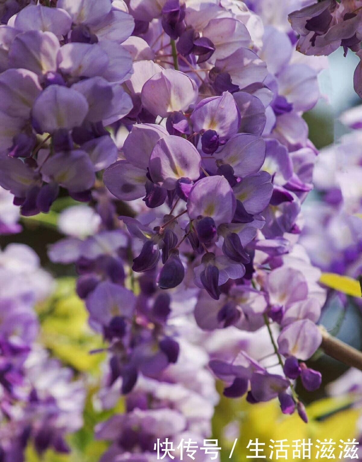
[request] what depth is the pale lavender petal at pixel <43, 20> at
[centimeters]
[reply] It's about 32.6cm away.
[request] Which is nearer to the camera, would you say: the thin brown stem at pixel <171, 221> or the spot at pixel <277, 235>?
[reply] The thin brown stem at pixel <171, 221>, it seems.
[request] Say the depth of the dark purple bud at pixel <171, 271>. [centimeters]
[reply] Approximately 33.5cm.
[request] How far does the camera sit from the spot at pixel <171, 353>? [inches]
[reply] That's 18.5in.
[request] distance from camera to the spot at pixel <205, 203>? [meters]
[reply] It's about 0.324m away.
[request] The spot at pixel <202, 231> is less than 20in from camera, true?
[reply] Yes.
